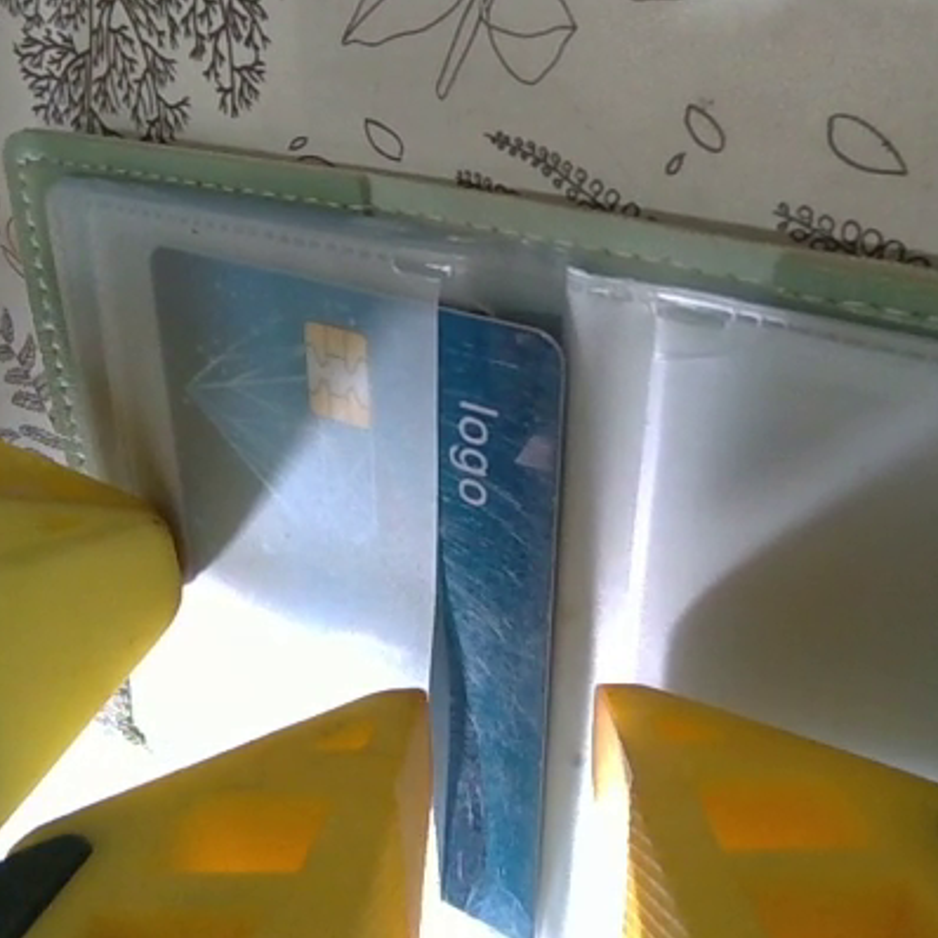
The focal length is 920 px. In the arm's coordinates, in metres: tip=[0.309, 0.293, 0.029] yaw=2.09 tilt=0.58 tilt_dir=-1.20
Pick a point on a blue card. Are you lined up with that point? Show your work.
Blue card: pixel (496, 665)
Going straight down, the gripper lands at: (556, 683)
Gap right in the image ≈ -0.008 m
Gap up in the image ≈ 0.000 m
Image right, in the arm's axes = (cos(yaw), sin(yaw)) = (cos(2.09), sin(2.09)) = (-0.496, 0.868)
Image up, in the arm's axes = (-sin(yaw), cos(yaw)) = (-0.868, -0.496)
Move = gap right × image right + gap up × image up = -0.008 × (-0.496, 0.868) + 0.000 × (-0.868, -0.496) = (0.004, -0.007) m
New position = tip + move = (0.309, 0.293) + (0.004, -0.007) = (0.313, 0.286) m
Distance to move = √(0.004² + (-0.007)²) = 0.008 m
Lined up (within 0.02 m)? 0.008 < 0.02, so yes
